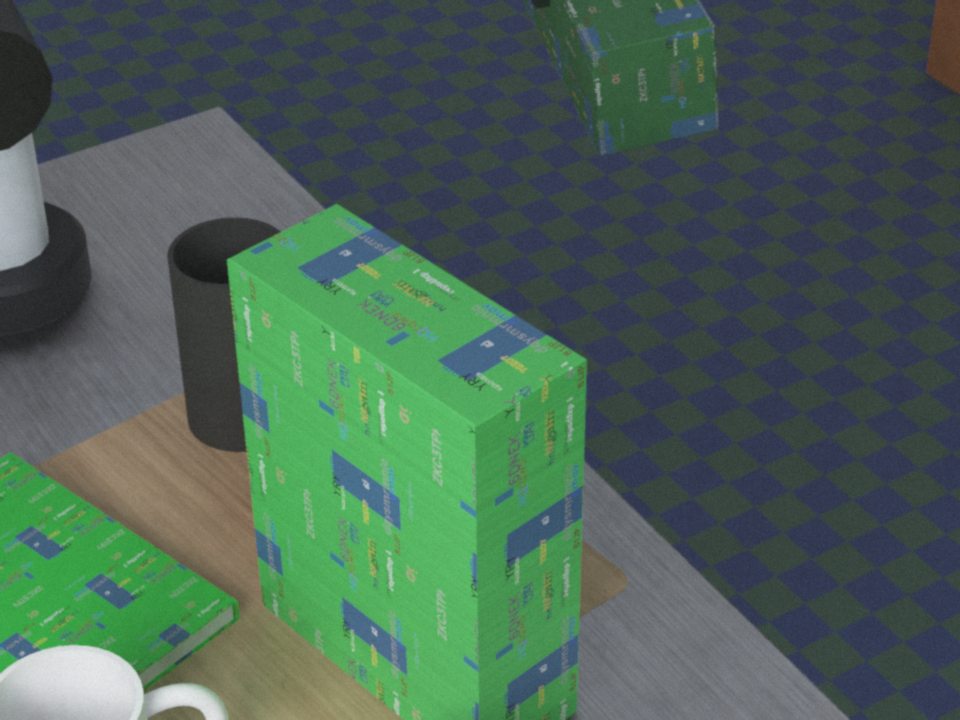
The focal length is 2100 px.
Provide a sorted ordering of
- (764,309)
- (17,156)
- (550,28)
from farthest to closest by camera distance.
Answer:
(764,309) → (550,28) → (17,156)

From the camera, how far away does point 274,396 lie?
972 millimetres

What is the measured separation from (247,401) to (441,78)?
2.29m

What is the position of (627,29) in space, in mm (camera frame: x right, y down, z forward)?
(90, -201, 1279)

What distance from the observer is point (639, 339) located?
106.76 inches

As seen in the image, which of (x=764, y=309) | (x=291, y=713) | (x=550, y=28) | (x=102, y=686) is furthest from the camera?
(x=764, y=309)

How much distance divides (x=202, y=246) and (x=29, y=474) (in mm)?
156

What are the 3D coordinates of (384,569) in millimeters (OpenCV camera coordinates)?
(-44, 96, 966)

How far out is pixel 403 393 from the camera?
884 millimetres

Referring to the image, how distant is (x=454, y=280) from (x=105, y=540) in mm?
283

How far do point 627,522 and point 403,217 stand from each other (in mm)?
1838

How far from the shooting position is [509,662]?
95.7cm

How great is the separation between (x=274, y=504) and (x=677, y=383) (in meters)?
1.66

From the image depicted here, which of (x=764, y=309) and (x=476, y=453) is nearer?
(x=476, y=453)

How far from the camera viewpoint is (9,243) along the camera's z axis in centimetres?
125.0

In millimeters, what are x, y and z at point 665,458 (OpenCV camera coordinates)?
(223, 118, 2527)

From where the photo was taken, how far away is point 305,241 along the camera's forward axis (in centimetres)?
95.7

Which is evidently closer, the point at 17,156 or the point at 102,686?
the point at 102,686

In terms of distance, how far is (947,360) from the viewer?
2.67 metres

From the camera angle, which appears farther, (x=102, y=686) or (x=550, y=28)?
(x=550, y=28)

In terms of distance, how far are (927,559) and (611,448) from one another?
0.40 metres

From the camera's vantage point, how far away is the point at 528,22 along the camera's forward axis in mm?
3369

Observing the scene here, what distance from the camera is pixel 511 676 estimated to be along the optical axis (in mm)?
964
